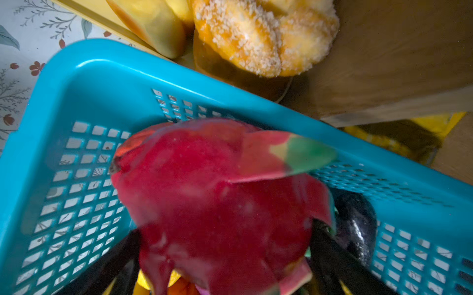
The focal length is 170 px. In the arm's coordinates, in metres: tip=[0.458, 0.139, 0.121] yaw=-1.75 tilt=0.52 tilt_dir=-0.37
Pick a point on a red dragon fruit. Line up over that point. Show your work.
Red dragon fruit: pixel (217, 191)
Where the gripper would land: (226, 238)
Offset right in the image ≈ -0.007 m
Offset up in the image ≈ 0.031 m
Image right, in the arm's axes = (cos(yaw), sin(yaw)) = (cos(-1.75), sin(-1.75)) = (-0.178, -0.984)
Image up, in the arm's axes = (-sin(yaw), cos(yaw)) = (0.984, -0.178)
Move = offset right · image right + offset up · image up = -0.007 · (-0.178, -0.984) + 0.031 · (0.984, -0.178) = (0.032, 0.001) m
Target = tip + move = (0.458, 0.139) + (0.032, 0.001) = (0.490, 0.140) m
Length of the move = √(0.032² + 0.001²) = 0.032 m
Lined up before moving (within 0.02 m)? 0.032 ≥ 0.02, so no
